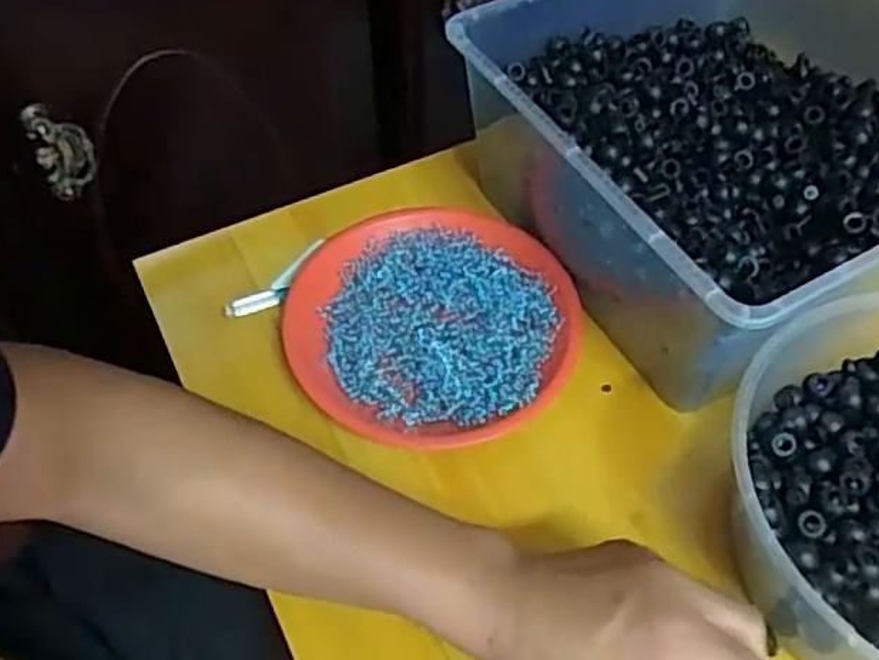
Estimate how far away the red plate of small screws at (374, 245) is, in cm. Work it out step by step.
Edges: (279, 327), (583, 327)
Actual size ≈ 20.7 cm
Size in the image = 583 - 279 = 304 px
Focal length ≈ 840 px
Distance from the camera = focal length * actual size / size in the image = 840 * 20.7 / 304 = 57.2 cm
